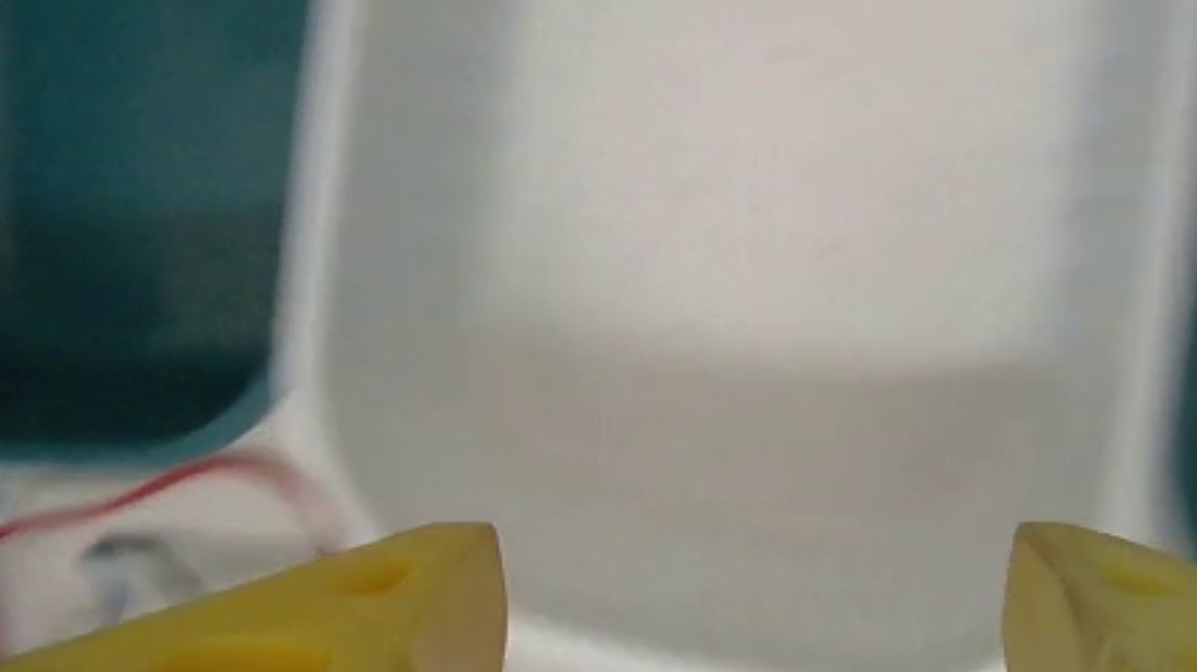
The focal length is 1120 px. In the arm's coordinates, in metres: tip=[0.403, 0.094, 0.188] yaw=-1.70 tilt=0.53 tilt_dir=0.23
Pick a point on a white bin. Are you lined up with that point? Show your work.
White bin: pixel (804, 12)
Where the gripper would land: (901, 347)
Error right in the image ≈ -0.022 m
Error up in the image ≈ 0.078 m
Image right, in the arm's axes = (cos(yaw), sin(yaw)) = (cos(-1.70), sin(-1.70)) = (-0.129, -0.992)
Image up, in the arm's axes = (-sin(yaw), cos(yaw)) = (0.992, -0.129)
Move = error right * image right + error up * image up = -0.022 * (-0.129, -0.992) + 0.078 * (0.992, -0.129) = (0.080, 0.012) m
New position = tip + move = (0.403, 0.094) + (0.080, 0.012) = (0.483, 0.106) m
Length of the move = sqrt(0.080^2 + 0.012^2) = 0.081 m
Lined up (within 0.02 m)? 0.081 >= 0.02, so no
